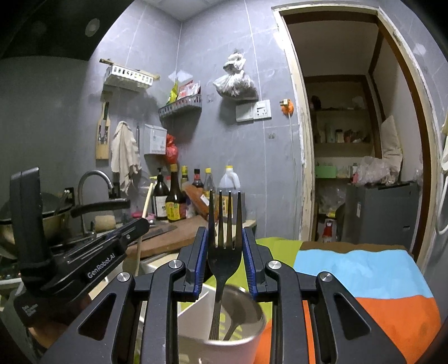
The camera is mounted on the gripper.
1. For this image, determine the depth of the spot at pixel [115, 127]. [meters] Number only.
0.687
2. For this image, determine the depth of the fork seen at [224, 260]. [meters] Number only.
0.107
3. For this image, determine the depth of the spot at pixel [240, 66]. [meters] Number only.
0.658
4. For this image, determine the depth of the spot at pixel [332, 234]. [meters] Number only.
1.366
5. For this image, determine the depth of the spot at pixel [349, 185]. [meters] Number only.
1.106
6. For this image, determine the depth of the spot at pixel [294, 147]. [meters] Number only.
0.658
